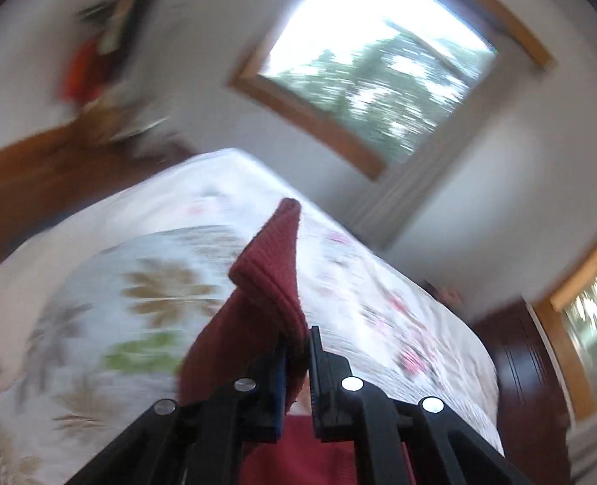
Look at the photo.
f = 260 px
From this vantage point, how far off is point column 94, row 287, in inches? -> Looks like 11.2 inches.
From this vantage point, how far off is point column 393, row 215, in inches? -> Looks like 68.1 inches.
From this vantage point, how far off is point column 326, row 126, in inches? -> Looks like 68.3 inches.
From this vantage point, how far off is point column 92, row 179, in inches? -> Looks like 56.2 inches.
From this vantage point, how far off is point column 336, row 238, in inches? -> Looks like 49.3 inches.
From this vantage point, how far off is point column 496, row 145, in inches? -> Looks like 52.5 inches.
